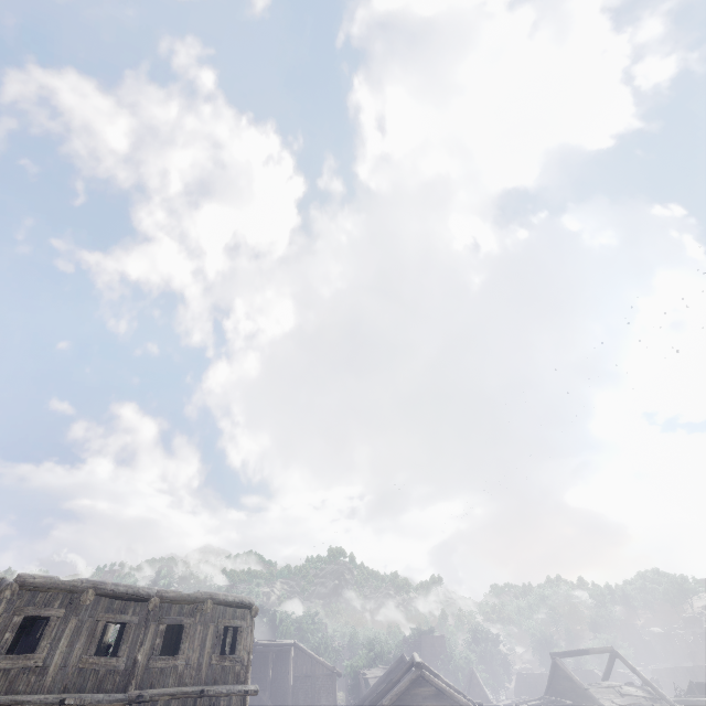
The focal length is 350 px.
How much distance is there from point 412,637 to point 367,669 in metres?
26.6

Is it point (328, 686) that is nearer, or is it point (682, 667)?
point (328, 686)

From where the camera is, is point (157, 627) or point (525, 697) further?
point (525, 697)

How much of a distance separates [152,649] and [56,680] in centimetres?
274

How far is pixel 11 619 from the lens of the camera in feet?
35.0

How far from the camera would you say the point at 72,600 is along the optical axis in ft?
38.4

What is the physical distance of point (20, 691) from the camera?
10.1 meters

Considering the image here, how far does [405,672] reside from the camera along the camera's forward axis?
76.6 ft

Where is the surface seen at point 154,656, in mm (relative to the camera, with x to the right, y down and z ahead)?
(-7007, 10755, 12492)

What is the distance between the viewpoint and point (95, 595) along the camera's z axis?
12305mm

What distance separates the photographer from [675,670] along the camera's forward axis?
51750 mm

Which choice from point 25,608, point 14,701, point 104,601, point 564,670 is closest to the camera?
point 14,701

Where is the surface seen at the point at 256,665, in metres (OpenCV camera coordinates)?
(-11.19, 36.24, 40.91)

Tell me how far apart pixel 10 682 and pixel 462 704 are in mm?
20493

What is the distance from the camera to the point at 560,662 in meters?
27.4

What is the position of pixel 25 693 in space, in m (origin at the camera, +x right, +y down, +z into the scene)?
(-9.38, 9.76, 10.12)

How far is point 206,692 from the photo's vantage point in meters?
12.8

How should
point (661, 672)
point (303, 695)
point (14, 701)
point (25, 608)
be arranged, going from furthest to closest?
point (661, 672) > point (303, 695) > point (25, 608) > point (14, 701)

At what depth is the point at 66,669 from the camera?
10930 mm

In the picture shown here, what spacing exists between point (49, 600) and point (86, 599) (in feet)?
3.43

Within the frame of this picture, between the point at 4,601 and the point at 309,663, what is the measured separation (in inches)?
1678

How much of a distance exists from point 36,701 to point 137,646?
2.72 meters

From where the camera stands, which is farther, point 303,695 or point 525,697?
point 525,697
